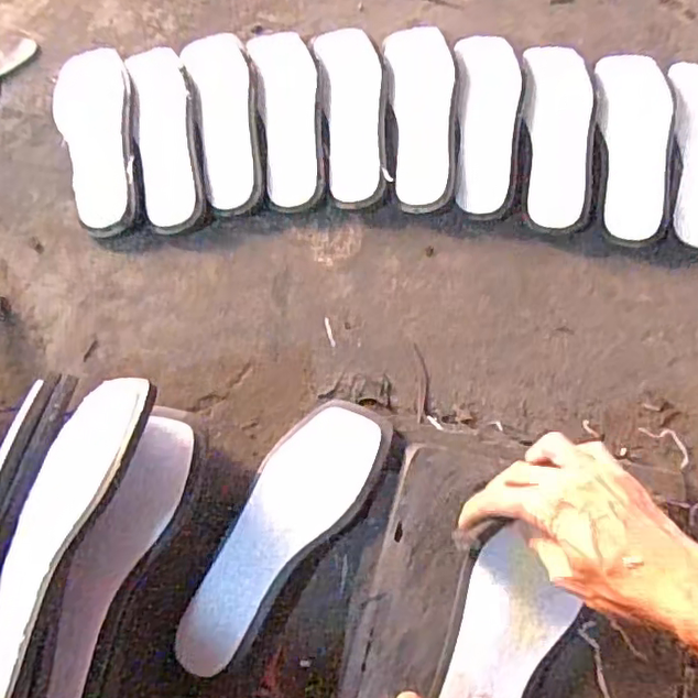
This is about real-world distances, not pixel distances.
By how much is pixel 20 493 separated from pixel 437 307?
407 millimetres

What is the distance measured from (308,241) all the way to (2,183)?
36.6cm

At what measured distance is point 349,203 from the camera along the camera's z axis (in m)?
0.678

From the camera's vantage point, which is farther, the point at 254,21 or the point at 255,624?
the point at 254,21

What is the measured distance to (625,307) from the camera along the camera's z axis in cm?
64.0

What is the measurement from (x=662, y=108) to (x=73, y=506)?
0.691 meters

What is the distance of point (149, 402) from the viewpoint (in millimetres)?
492

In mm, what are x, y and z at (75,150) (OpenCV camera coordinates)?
(-305, -222, 710)

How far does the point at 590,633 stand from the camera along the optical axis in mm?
500

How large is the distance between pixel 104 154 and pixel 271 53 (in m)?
0.227

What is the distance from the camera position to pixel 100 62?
74.9cm

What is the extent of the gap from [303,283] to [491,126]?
10.66 inches

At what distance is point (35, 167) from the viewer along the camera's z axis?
0.725 meters

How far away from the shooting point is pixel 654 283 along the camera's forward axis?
0.645m

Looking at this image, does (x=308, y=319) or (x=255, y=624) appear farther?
(x=308, y=319)

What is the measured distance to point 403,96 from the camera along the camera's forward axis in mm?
712

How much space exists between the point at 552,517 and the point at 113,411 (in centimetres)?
33.0

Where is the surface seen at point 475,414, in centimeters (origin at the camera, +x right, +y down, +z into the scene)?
(11.9, 6.2, 60.3)

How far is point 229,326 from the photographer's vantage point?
0.648m

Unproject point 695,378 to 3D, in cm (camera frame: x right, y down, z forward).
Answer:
(33.1, 2.8, 60.8)

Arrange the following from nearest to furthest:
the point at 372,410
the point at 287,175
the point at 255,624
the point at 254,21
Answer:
the point at 255,624, the point at 372,410, the point at 287,175, the point at 254,21

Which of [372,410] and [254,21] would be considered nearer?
[372,410]

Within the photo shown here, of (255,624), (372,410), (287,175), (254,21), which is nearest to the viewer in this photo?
(255,624)
